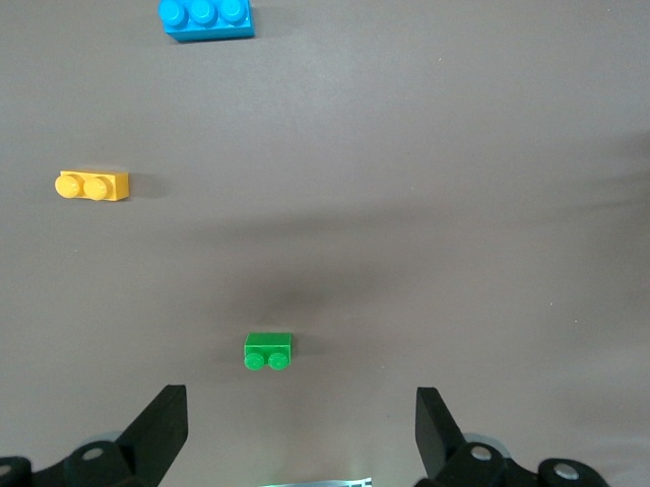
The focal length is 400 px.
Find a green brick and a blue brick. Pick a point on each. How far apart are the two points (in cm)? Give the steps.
Green brick: pixel (268, 350), depth ≈ 54.6 cm
Blue brick: pixel (207, 17), depth ≈ 41.3 cm
Difference in the image plane ≈ 38.9 cm
Depth difference = 54.6 − 41.3 = 13.3 cm
Distance = √(difference in the image plane² + depth difference²) = √(38.9² + 13.3²) = 41.1 cm
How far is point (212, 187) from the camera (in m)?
0.512
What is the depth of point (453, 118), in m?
0.505
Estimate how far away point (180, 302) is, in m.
0.552
